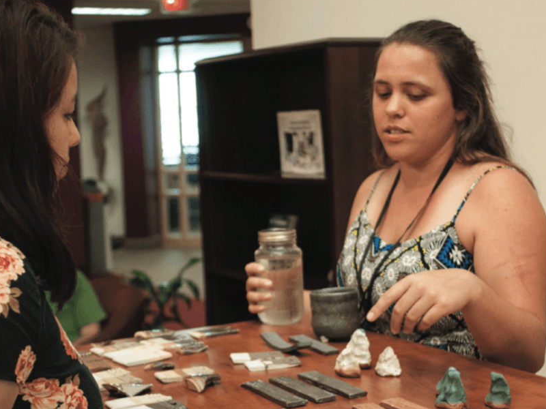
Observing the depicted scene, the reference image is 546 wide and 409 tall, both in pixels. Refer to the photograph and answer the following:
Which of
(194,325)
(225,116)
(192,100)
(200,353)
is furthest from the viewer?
(192,100)

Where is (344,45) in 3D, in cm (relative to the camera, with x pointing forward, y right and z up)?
(235, 23, 52)

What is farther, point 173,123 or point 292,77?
point 173,123

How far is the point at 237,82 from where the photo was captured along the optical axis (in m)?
3.00

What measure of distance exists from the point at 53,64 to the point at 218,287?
2.30 m

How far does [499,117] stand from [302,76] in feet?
2.78

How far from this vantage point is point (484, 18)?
2.44 meters

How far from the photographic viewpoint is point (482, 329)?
54.2 inches

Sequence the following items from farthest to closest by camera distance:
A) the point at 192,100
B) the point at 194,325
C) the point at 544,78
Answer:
the point at 192,100 → the point at 194,325 → the point at 544,78

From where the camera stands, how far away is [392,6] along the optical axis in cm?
276

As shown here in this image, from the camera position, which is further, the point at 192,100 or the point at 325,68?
the point at 192,100

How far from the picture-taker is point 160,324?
4.71m

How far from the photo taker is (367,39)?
239 cm

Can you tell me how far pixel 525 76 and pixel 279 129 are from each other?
38.3 inches

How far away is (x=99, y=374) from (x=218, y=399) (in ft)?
0.86

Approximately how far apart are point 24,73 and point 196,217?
9822 millimetres

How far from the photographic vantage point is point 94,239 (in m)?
8.34

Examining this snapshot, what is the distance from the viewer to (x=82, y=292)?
136 inches

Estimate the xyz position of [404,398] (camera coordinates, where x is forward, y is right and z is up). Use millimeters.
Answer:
(1113, 203, -300)

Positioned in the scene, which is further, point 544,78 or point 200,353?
point 544,78

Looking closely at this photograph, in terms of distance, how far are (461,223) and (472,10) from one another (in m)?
1.18

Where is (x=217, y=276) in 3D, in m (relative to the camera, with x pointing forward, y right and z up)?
(3.12, -0.24, -0.31)

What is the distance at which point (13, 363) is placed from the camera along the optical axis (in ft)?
2.58
